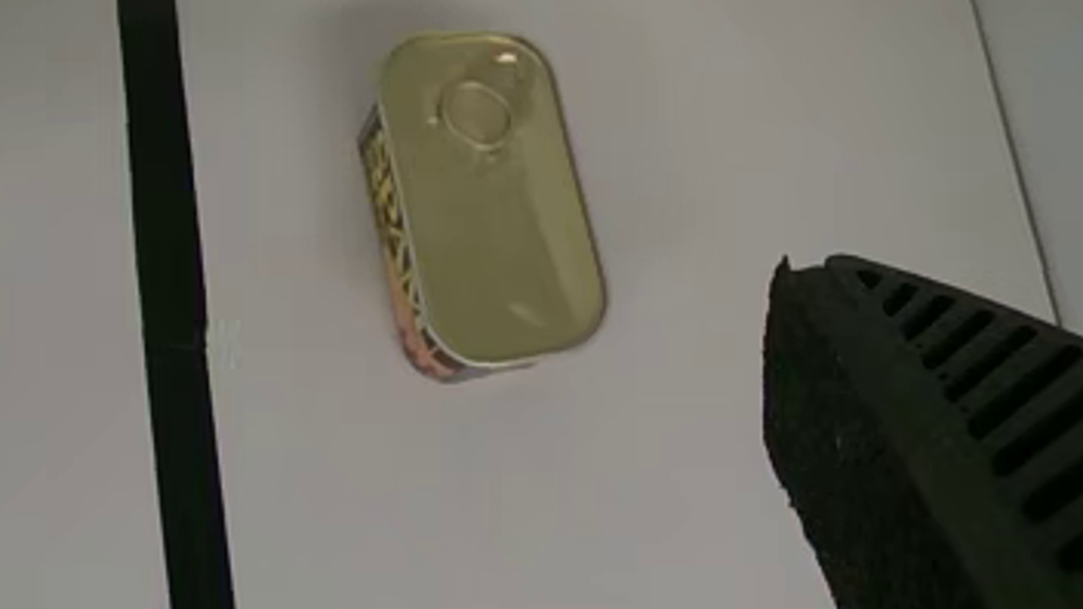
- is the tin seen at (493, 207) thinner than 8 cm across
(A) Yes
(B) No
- (A)
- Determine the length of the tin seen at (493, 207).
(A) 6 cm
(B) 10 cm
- (B)
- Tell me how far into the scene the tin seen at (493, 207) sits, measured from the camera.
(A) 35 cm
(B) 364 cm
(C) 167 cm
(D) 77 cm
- (A)
